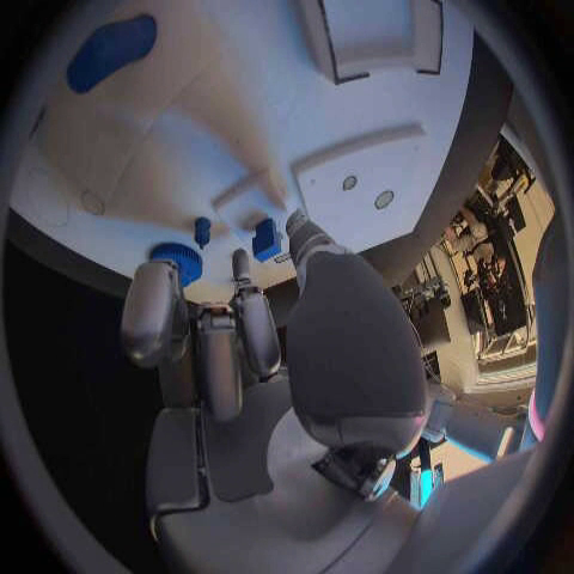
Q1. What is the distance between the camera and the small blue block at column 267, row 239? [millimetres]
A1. 130mm

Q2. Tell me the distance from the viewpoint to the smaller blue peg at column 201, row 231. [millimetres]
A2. 124mm

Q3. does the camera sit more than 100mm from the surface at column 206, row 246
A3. yes

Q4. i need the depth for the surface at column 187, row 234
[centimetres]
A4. 14cm

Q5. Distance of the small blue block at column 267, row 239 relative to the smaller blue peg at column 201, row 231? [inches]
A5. 2in

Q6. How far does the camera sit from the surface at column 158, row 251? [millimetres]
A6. 132mm

